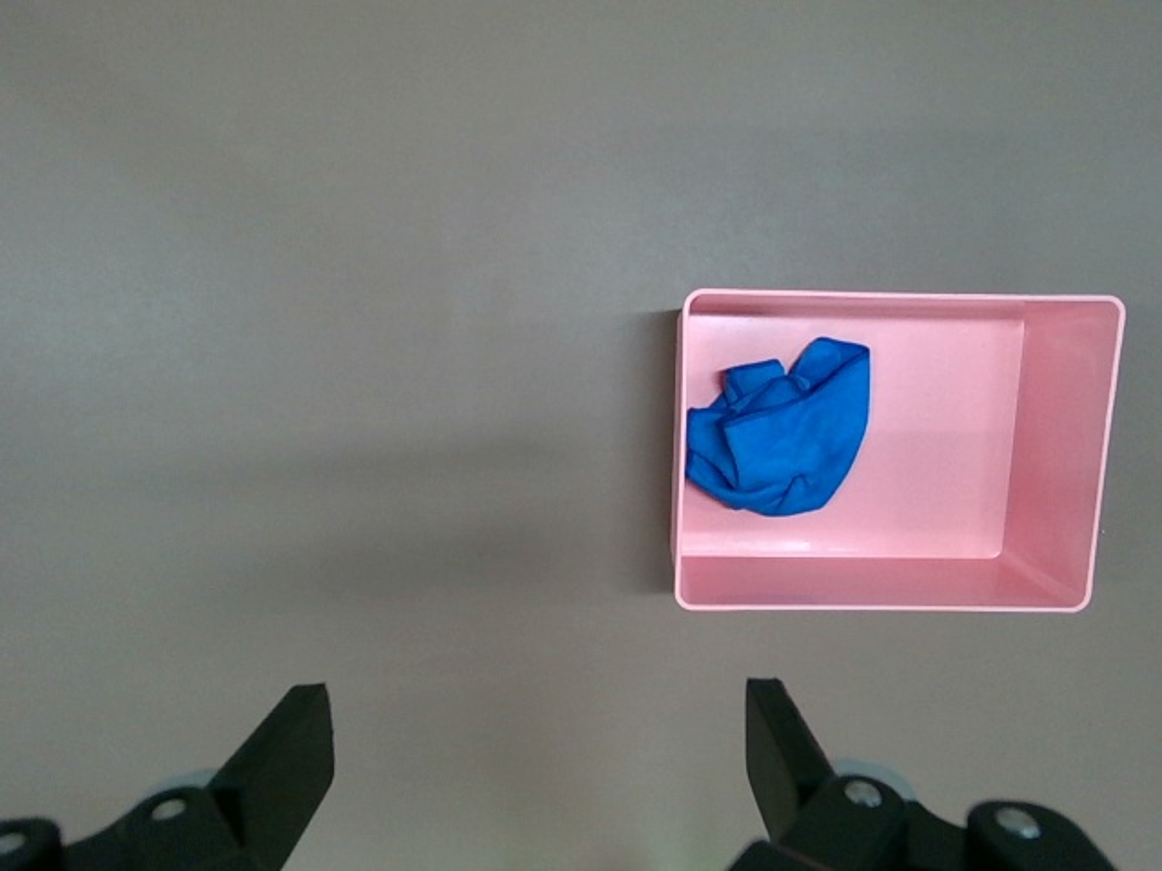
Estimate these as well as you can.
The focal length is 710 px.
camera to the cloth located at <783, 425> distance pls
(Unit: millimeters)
576 mm

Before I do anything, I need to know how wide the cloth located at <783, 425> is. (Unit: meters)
0.150 m

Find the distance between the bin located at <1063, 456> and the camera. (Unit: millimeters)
560 mm

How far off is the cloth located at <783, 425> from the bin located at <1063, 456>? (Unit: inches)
8.8 in

